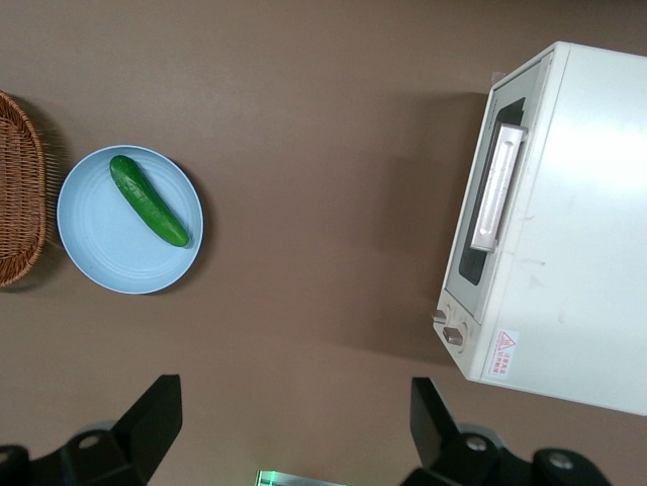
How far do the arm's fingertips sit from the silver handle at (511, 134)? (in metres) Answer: 0.357
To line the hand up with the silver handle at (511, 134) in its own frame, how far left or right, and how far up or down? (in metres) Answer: right: 0.197 and up: 0.134
